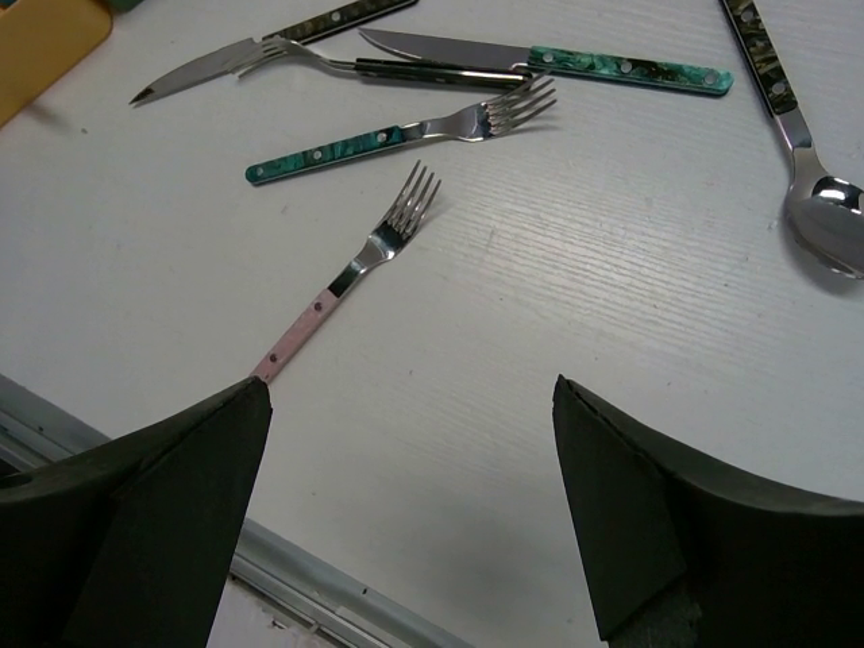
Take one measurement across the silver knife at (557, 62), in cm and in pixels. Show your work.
Physical size ~ 22.6 cm
Edges: (369, 40), (732, 83)
Size in pixels = sqrt((732 - 369)**2 + (83 - 40)**2) = 366 px
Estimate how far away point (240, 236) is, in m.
0.372
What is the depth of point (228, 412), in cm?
11.9
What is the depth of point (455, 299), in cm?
32.7
